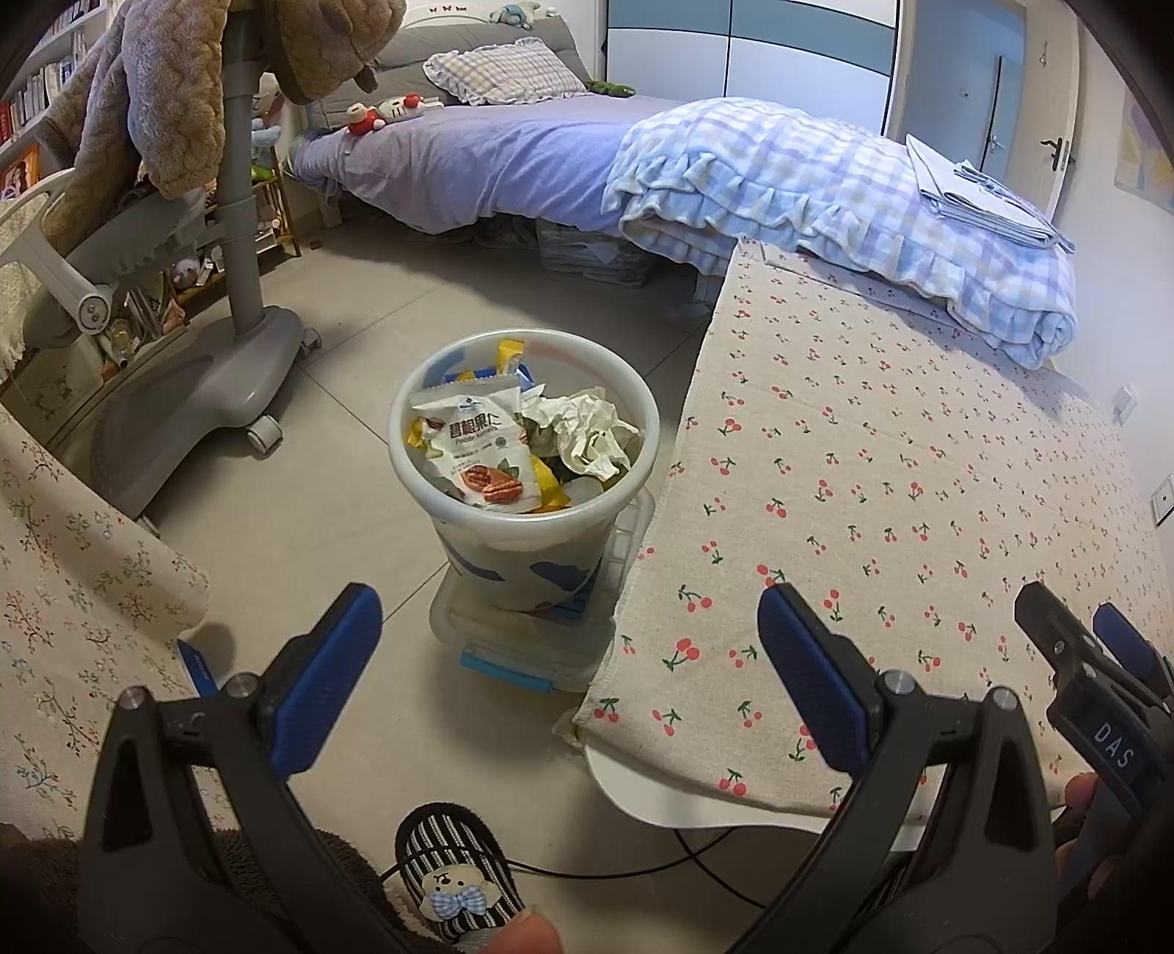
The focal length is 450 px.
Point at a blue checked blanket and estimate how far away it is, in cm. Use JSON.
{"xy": [706, 173], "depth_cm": 48.4}
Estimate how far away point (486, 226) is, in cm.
116.5
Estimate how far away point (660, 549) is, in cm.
23.1
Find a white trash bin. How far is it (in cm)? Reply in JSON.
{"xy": [523, 561], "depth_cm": 30.5}
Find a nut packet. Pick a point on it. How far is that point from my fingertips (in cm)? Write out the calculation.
Where the fingertips would meet: at (568, 580), depth ≈ 13.1 cm
Nut packet: at (470, 428), depth ≈ 30.3 cm
Forward = object depth - fingertip depth = 30.3 - 13.1 = 17.2 cm
Right of the fingertips ≈ -6.7 cm
Down from the fingertips ≈ -5.8 cm
Straight-line distance = sqrt(forward^2 + right^2 + down^2) = sqrt(17.2^2 + (-6.7)^2 + (-5.8)^2) = 19.3 cm
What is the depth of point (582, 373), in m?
0.37
